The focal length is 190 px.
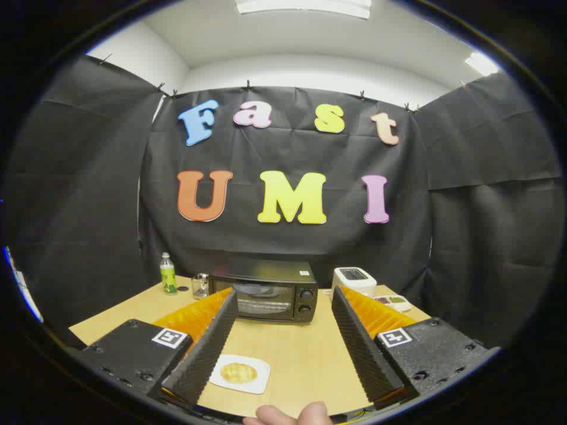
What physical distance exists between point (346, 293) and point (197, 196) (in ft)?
3.280

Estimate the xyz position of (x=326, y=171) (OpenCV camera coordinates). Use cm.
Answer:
(23.5, -26.1, 102.8)

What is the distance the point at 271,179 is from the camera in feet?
3.320

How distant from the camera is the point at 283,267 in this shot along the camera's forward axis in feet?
2.143

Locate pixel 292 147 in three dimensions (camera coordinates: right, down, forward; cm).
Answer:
(5.0, -42.1, 103.0)

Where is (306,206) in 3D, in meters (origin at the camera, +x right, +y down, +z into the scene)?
(0.119, -0.037, 0.986)

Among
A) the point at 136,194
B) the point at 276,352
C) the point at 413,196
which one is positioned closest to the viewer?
the point at 276,352

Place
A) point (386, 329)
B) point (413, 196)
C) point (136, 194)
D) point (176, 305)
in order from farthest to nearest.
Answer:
point (413, 196)
point (136, 194)
point (176, 305)
point (386, 329)

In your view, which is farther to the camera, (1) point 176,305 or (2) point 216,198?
(2) point 216,198

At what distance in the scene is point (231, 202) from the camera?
0.976 meters

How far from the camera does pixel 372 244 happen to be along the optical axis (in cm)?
96.4

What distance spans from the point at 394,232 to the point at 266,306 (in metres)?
0.841

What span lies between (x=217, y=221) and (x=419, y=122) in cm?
153.8

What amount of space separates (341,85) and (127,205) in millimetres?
1647

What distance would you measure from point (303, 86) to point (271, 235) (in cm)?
116.9

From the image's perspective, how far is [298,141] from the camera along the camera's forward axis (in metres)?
1.032

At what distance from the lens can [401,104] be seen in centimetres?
104.0

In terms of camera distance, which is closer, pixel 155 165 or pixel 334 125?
pixel 155 165

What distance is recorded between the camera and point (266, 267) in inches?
25.22

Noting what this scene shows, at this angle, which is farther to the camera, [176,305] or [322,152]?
[322,152]

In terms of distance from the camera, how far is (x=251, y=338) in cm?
44.6

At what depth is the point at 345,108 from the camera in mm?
1059

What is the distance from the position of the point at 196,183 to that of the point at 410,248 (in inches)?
51.28
